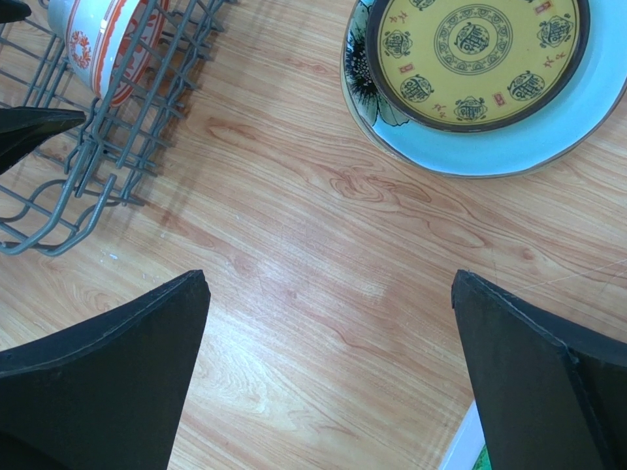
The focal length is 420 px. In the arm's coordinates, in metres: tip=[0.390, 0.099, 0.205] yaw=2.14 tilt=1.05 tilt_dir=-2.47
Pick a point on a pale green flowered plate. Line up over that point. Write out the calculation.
Pale green flowered plate: at (556, 127)
Where the gripper would land: (378, 292)
Error right in the picture ≈ 0.127 m
Error up in the picture ≈ 0.108 m
Picture right, in the arm's axes = (cos(yaw), sin(yaw)) = (cos(2.14), sin(2.14)) = (-0.539, 0.842)
Picture up, in the arm's axes = (-sin(yaw), cos(yaw)) = (-0.842, -0.539)
Move = error right × picture right + error up × picture up = 0.127 × (-0.539, 0.842) + 0.108 × (-0.842, -0.539) = (-0.159, 0.049) m
New position = tip + move = (0.390, 0.099) + (-0.159, 0.049) = (0.231, 0.148) m
Distance to move = √((-0.159)² + 0.049²) = 0.166 m
Lined up before moving (within 0.02 m)? 0.166 ≥ 0.02, so no
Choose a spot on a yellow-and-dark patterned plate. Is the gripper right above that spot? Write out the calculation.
Yellow-and-dark patterned plate: at (477, 54)
Where the gripper would land: (378, 292)
Error right in the picture ≈ 0.081 m
Error up in the picture ≈ 0.171 m
Picture right, in the arm's axes = (cos(yaw), sin(yaw)) = (cos(2.14), sin(2.14)) = (-0.539, 0.842)
Picture up, in the arm's axes = (-sin(yaw), cos(yaw)) = (-0.842, -0.539)
Move = error right × picture right + error up × picture up = 0.081 × (-0.539, 0.842) + 0.171 × (-0.842, -0.539) = (-0.188, -0.024) m
New position = tip + move = (0.390, 0.099) + (-0.188, -0.024) = (0.202, 0.075) m
Distance to move = √((-0.188)² + (-0.024)²) = 0.190 m
Lined up (within 0.02 m)? 0.190 ≥ 0.02, so no
